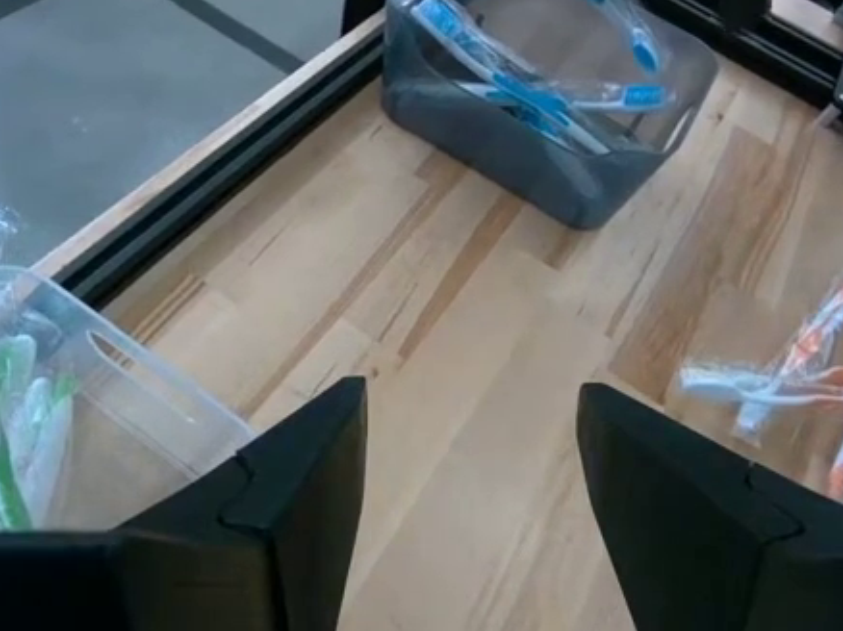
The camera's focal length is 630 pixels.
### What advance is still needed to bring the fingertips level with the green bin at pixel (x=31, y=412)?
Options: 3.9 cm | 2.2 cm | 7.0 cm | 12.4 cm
12.4 cm

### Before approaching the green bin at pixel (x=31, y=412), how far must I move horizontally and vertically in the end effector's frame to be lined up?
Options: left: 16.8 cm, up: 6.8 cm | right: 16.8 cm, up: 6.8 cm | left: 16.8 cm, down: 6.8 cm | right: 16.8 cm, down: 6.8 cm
left: 16.8 cm, down: 6.8 cm

